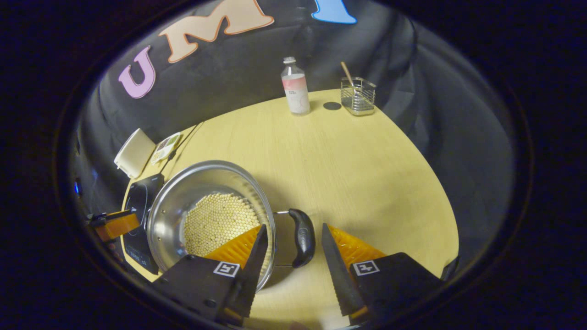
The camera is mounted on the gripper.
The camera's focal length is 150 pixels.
In the actual world, point column 258, row 73 is how far from point column 275, row 277?
Answer: Measured point to point, point column 258, row 73 and point column 275, row 277 are 60.5 centimeters apart.
In the actual world, point column 312, row 103 is how far from point column 387, row 119?
Answer: Measured point to point, point column 312, row 103 and point column 387, row 119 are 23.9 centimeters apart.
In the actual world, point column 283, row 98 is how far from point column 272, row 87?
Answer: Measured point to point, point column 283, row 98 and point column 272, row 87 are 6.7 centimeters apart.
So is point column 387, row 119 further from the camera than 20 centimeters, would you say? Reply YES or NO.
Answer: YES.
Which is at a greater distance from the camera, point column 283, row 98 or point column 407, row 127?
Answer: In this photo, of point column 283, row 98 and point column 407, row 127, the more distant one is point column 407, row 127.
Find the distance between point column 258, row 73 and the camera.
Answer: From the lens, point column 258, row 73 is about 39.0 centimeters away.
